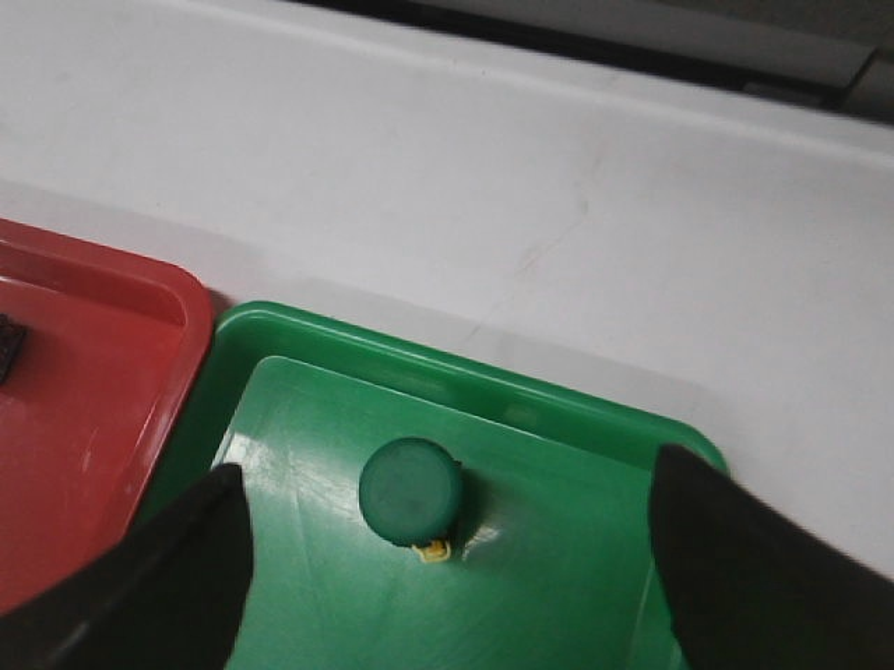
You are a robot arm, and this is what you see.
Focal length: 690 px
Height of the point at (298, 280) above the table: 0.0 cm
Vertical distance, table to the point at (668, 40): 1.9 cm
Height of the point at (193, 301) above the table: 3.0 cm
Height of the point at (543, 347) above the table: 0.0 cm
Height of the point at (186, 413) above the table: 2.5 cm
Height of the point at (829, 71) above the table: 1.7 cm
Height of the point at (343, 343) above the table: 2.5 cm
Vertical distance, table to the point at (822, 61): 2.5 cm
